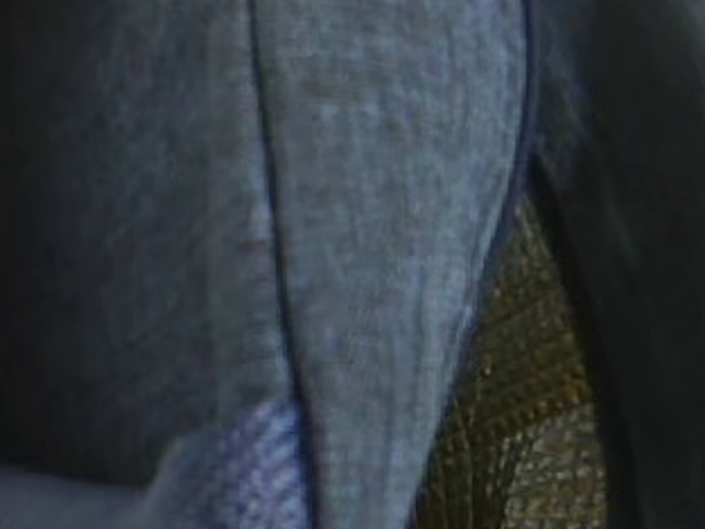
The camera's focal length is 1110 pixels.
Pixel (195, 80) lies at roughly twelve centimetres from the camera.
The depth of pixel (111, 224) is thirteen centimetres.
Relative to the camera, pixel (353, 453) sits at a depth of ten centimetres.
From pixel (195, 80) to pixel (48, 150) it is four centimetres.
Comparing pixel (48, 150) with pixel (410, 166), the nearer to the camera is pixel (410, 166).
